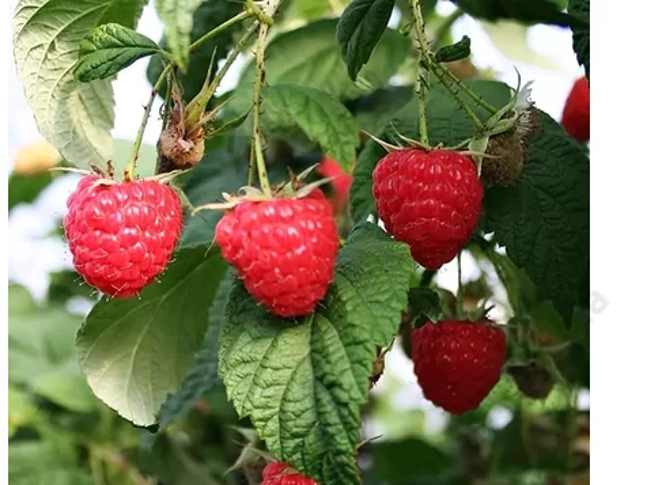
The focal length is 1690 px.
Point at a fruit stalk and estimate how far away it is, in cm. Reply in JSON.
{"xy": [258, 110], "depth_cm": 30.4}
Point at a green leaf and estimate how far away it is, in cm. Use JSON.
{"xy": [318, 360], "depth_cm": 29.4}
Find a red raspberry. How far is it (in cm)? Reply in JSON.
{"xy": [282, 250], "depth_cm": 29.2}
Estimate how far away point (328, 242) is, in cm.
29.8
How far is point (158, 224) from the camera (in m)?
0.305
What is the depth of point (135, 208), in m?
0.304
